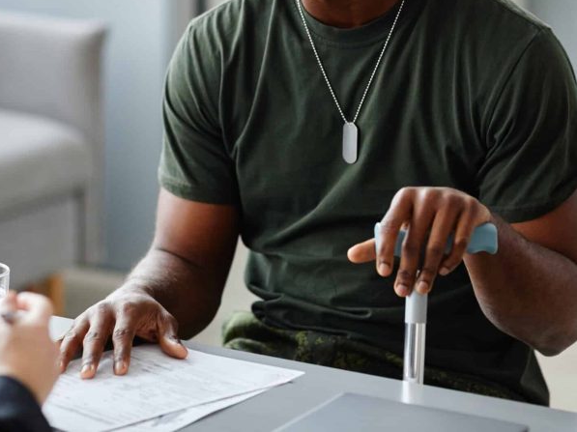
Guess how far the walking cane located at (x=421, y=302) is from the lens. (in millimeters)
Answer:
2245 mm
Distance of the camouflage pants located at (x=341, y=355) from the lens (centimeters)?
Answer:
262 cm
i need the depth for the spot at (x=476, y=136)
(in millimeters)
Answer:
2557 mm
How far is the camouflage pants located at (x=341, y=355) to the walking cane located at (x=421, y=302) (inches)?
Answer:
15 in
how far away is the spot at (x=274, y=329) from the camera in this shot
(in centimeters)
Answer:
269 cm
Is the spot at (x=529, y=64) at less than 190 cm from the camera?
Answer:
No
